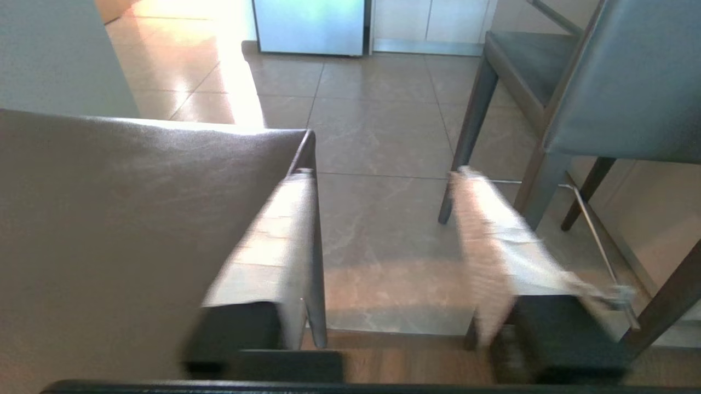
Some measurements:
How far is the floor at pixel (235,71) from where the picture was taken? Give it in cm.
188.9
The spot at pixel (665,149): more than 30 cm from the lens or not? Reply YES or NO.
YES
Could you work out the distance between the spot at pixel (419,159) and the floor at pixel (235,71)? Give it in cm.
115.5
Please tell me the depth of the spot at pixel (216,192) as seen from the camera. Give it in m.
0.325
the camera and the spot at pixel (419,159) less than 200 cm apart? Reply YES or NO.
YES
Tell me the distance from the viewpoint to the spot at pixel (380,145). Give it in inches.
55.4
